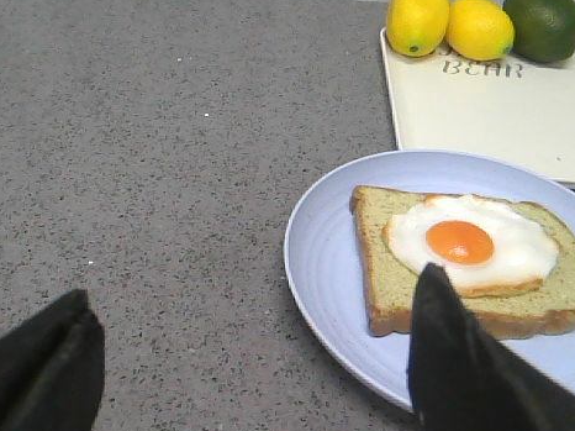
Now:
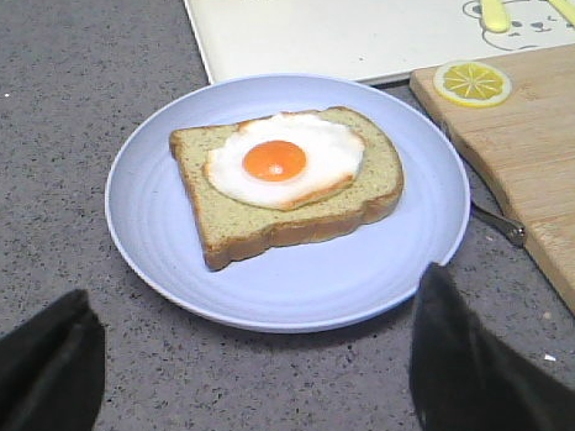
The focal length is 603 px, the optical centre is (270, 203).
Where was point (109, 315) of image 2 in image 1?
[264, 349]
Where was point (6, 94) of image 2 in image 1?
[206, 114]
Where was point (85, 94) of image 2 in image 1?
[276, 130]
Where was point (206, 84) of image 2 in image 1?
[394, 147]
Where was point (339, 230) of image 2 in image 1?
[515, 333]
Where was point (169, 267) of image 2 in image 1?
[331, 319]
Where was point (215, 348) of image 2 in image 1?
[362, 417]
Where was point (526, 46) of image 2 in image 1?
out of view
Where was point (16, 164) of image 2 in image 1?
[203, 180]
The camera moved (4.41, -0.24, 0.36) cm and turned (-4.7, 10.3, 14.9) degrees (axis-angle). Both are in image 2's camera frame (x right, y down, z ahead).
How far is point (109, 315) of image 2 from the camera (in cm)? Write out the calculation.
Same point in image 1: (264, 349)
Lens distortion: small
With the camera's turn undone = (264, 349) rotated by (4.7, -10.3, -14.9) degrees = (188, 310)
Disparity in x = 188 - 109 = 79 px
Pixels from centre = 188 - 270 = -82 px
Depth = (focal length * move right - pixels from centre * move ahead) / disparity = (603 * 4.41 - (-82) * 0.36) / 79 = (2659.23 - (-29.52)) / 79 = 2688.75 / 79 = 34.0 cm
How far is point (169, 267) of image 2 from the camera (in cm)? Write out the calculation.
Same point in image 1: (331, 319)
Lens distortion: small
With the camera's turn undone = (331, 319) rotated by (4.7, -10.3, -14.9) degrees = (244, 263)
Disparity in x = 244 - 169 = 75 px
Pixels from centre = 244 - 270 = -26 px
Depth = (focal length * move right - pixels from centre * move ahead) / disparity = (603 * 4.41 - (-26) * 0.36) / 75 = (2659.23 - (-9.36)) / 75 = 2668.59 / 75 = 35.6 cm
